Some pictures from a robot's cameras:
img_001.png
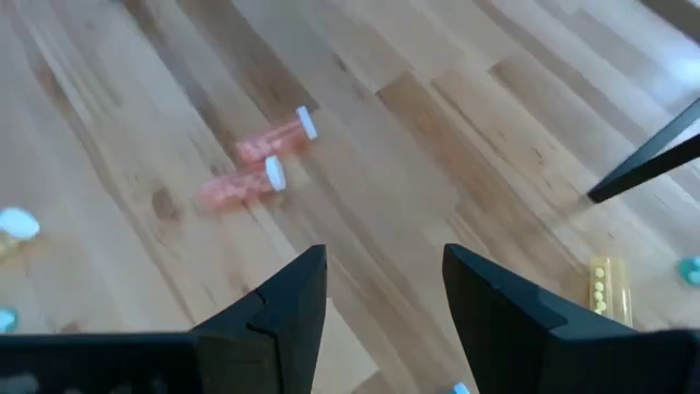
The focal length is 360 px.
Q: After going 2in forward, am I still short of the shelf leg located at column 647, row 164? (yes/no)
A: Yes.
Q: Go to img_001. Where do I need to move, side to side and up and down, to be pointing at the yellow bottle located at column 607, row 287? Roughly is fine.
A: Right: 7in, then down: 4in.
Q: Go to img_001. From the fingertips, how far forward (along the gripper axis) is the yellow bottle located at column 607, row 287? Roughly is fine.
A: About 5in.
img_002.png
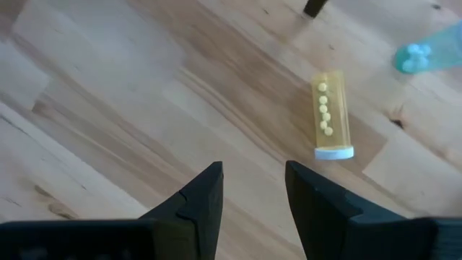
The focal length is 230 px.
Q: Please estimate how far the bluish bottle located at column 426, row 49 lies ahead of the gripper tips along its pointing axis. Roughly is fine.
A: About 3in.
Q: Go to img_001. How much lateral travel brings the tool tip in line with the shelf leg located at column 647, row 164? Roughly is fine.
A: Right: 7in.
